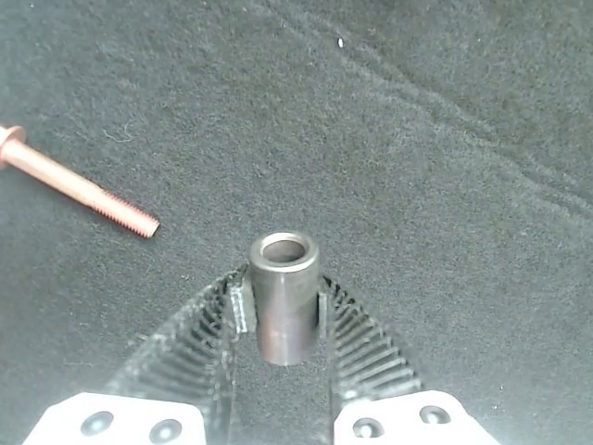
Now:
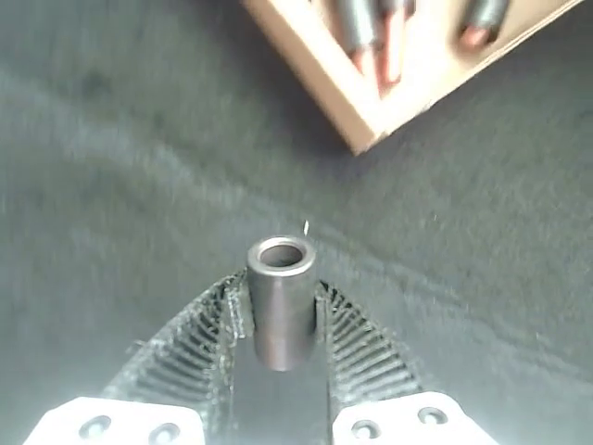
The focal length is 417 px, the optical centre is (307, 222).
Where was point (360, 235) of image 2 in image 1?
[396, 55]
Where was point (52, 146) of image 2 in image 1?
out of view
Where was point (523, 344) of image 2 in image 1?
[544, 182]
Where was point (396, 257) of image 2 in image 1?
[430, 82]
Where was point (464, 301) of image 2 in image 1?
[494, 135]
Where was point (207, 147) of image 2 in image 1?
out of view
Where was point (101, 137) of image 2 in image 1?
out of view
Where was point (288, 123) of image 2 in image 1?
out of view
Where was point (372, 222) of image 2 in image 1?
[410, 41]
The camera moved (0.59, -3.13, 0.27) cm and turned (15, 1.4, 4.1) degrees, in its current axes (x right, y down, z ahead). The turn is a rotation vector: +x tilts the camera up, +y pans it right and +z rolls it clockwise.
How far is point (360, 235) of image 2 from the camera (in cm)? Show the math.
Same point in image 1: (396, 55)
Lens distortion: small
Corrected for the turn = (396, 55) rotated by (-15, -1.4, -4.1) degrees = (372, 167)
Parallax in y = 167 - 235 = -68 px
Pixels from centre = 167 - 222 = -55 px
Depth = (focal length * move down - pixels from centre * move ahead) / parallax = (417 * (-3.13) - (-55) * 0.27) / (-68) = (-1305.21 - (-14.85)) / (-68) = -1290.36 / (-68) = 19.0 cm
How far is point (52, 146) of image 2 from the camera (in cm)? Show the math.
Same point in image 1: out of view, so can't triangulate
Depth: about 18.1 cm
